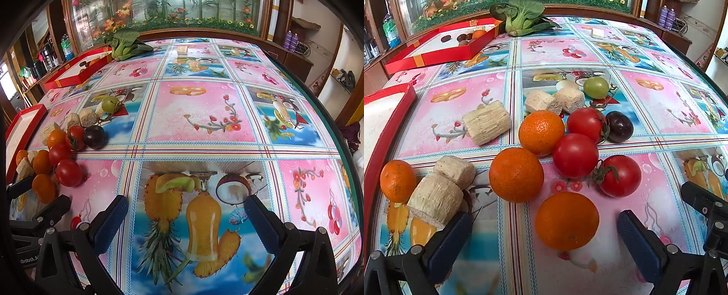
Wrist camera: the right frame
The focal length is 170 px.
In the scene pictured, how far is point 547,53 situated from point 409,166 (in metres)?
0.258

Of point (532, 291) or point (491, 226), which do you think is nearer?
point (532, 291)

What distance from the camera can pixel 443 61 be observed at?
25.7 cm

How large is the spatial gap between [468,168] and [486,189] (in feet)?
0.069

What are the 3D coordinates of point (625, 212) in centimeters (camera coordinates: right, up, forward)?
(5.2, -4.1, 9.7)

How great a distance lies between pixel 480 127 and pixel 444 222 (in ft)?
0.248

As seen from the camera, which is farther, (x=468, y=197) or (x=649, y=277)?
(x=468, y=197)

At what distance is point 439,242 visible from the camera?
6.4 cm

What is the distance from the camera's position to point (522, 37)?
322mm

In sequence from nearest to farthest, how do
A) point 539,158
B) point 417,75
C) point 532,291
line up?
1. point 532,291
2. point 539,158
3. point 417,75

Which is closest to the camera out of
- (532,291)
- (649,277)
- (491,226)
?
(649,277)

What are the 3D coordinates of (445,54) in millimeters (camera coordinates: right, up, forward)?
(-184, 178, 246)

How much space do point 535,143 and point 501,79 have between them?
13.4cm

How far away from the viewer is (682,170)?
0.130m

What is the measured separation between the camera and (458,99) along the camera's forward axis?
0.187m

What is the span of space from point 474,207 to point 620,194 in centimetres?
10.2

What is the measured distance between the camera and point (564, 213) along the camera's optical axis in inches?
3.22

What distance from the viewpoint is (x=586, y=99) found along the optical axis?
0.184 m

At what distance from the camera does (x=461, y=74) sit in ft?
0.742

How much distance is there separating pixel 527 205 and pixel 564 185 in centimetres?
3.1

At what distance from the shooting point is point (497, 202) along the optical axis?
11.4 cm

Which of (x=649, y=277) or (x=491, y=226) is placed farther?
(x=491, y=226)

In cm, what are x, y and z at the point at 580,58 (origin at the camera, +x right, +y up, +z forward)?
(5.5, 14.4, 24.8)
